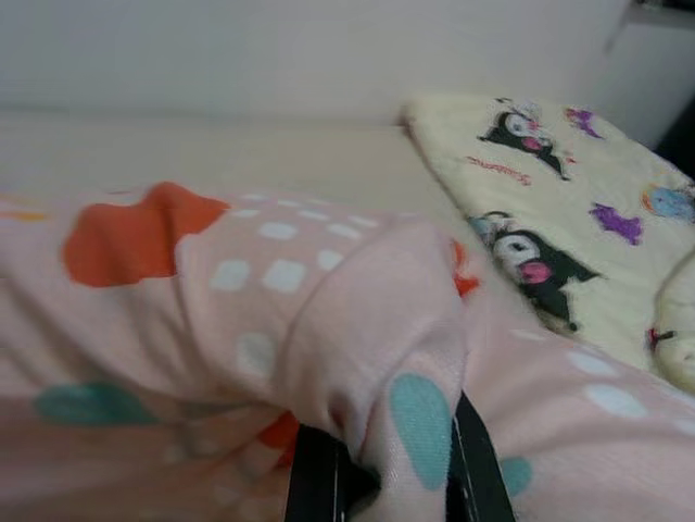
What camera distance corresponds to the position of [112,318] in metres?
0.097

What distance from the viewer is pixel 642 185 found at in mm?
972

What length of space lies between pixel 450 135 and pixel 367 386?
3.098 ft

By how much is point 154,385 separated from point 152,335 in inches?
0.41

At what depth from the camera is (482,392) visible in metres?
0.113

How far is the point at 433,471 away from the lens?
6.1cm

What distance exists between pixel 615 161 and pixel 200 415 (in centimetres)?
116.6

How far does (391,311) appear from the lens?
71 mm

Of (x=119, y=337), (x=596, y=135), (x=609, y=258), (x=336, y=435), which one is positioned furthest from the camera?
(x=596, y=135)

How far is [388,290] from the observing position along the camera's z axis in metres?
0.074

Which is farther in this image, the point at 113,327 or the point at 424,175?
the point at 424,175

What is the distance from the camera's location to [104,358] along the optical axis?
9.4cm

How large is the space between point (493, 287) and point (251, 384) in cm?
68.1

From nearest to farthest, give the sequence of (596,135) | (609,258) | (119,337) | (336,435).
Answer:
(336,435), (119,337), (609,258), (596,135)

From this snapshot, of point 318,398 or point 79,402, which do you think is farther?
point 79,402

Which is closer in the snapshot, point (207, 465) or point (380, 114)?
point (207, 465)

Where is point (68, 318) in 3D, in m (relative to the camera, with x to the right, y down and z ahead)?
(-0.062, 0.012, 0.097)

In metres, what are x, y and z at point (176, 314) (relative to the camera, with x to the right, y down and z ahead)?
(-0.036, 0.011, 0.089)

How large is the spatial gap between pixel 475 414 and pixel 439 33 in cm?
97.1

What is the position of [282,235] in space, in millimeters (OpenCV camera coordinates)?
(-15, -6, 95)

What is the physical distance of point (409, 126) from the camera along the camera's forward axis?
984mm

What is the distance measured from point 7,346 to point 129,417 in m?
0.031

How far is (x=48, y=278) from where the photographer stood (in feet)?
0.334
